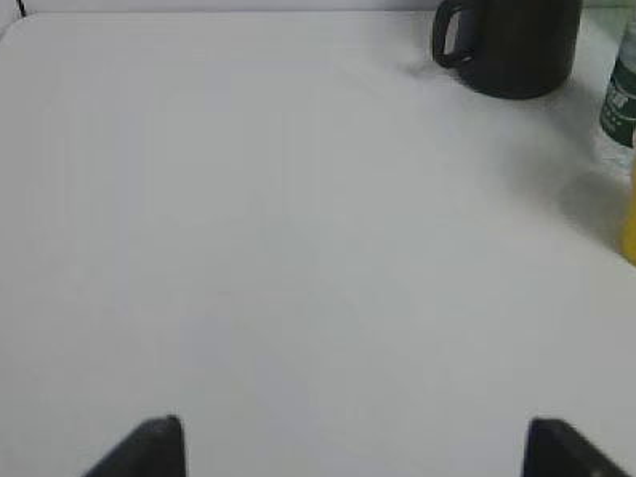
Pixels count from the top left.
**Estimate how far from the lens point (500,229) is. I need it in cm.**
Maybe 48.8cm.

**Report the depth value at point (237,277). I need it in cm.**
Close to 46.3cm.

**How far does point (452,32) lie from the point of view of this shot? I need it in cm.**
About 62.3cm from the camera.

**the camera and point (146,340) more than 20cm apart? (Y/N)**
Y

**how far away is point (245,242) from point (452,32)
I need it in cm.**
Around 26.1cm.

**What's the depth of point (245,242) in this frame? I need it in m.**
That's 0.485m.

